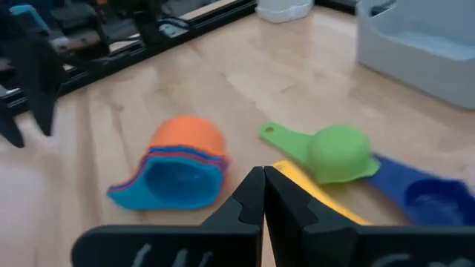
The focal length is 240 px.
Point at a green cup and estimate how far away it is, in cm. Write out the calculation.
Pixel: (332, 153)
Opposite edges: (318, 182), (320, 130)
Size in the image = √((320 − 318)² + (182 − 130)²) = 52 px
Physical size ≈ 5.2 cm
Depth = focal length × physical size ÷ size in the image = 240 × 5.2 ÷ 52 = 24.0 cm
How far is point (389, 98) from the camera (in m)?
0.30
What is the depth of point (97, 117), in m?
0.41
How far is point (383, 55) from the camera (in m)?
0.31
